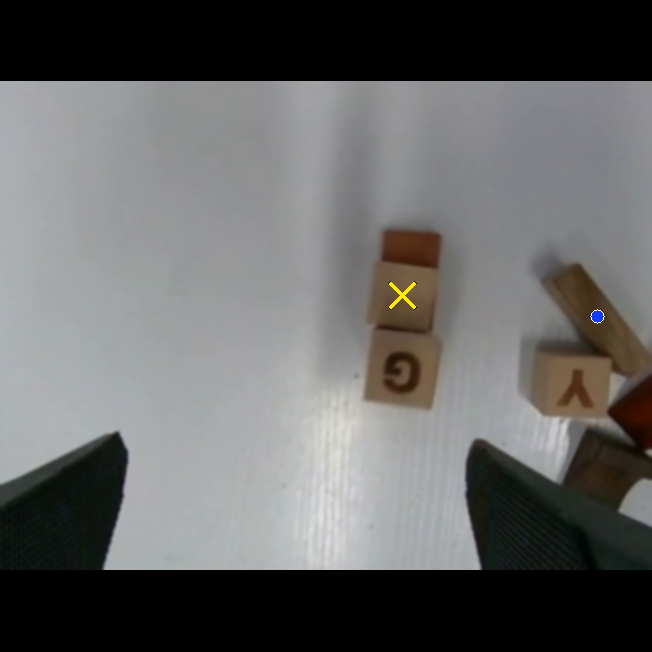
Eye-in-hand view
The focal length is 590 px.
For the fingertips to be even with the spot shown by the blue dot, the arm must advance 4.6 inches.
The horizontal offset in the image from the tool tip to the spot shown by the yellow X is 1.7 inches right.
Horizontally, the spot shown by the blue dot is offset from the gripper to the right.
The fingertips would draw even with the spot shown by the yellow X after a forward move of 4.7 inches.
